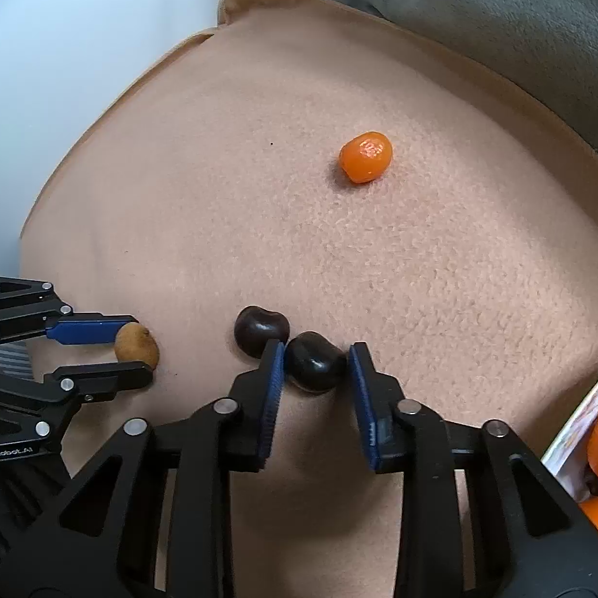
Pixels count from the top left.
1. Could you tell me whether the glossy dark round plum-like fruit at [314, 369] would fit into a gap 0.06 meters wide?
Yes
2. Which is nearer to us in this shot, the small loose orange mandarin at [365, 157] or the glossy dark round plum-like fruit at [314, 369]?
The glossy dark round plum-like fruit is nearer the lens.
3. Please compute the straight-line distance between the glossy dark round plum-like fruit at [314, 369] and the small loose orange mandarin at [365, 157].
Around 0.098 meters, point to point.
